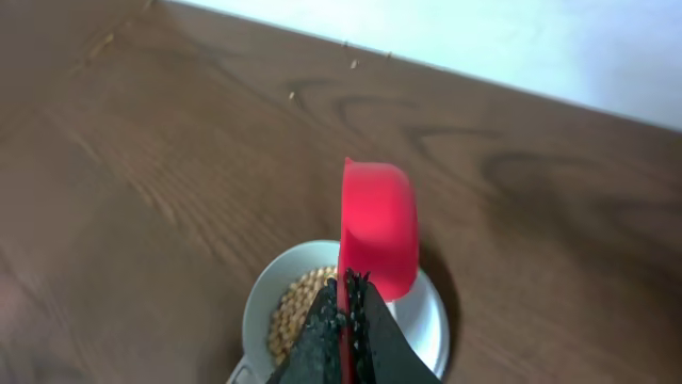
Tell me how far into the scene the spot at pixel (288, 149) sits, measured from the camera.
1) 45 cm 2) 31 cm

1

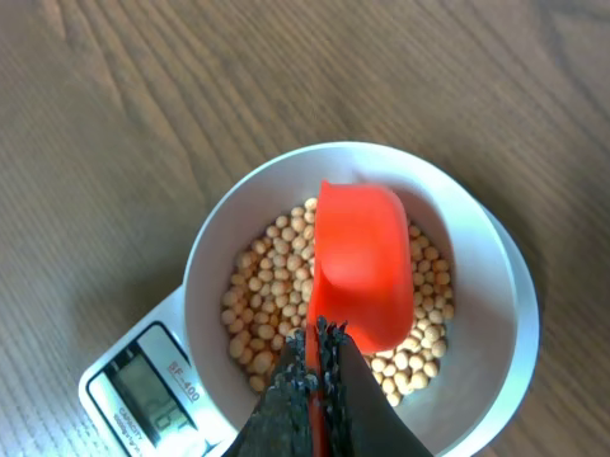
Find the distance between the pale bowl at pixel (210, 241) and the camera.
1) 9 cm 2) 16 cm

2

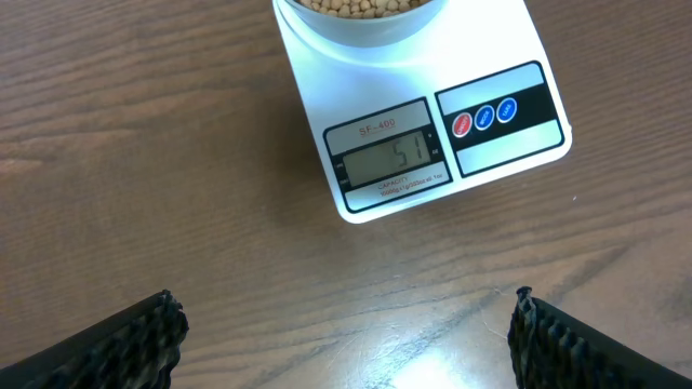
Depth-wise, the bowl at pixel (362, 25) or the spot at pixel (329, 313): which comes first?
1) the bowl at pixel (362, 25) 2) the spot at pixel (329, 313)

1

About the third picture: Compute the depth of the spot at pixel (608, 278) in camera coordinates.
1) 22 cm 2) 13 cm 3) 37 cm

1

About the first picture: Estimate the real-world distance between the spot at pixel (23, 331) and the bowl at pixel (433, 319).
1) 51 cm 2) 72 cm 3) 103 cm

1

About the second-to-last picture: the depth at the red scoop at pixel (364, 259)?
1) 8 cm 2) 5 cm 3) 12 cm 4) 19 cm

3

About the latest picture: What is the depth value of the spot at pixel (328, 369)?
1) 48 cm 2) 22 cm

2

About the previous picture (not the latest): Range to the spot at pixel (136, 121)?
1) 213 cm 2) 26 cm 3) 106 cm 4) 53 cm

2

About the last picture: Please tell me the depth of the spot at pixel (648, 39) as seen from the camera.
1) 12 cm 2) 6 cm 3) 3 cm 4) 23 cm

4

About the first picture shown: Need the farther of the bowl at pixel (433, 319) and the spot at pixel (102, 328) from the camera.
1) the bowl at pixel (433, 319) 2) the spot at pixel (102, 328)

2

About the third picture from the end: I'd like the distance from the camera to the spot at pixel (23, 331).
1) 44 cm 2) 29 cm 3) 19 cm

1

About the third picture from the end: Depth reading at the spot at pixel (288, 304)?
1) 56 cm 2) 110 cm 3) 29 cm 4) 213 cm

3

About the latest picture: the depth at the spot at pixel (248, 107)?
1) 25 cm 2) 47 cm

1

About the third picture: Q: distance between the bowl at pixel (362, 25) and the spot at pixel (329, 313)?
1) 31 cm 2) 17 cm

2

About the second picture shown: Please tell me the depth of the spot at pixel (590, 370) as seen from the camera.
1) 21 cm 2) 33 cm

1

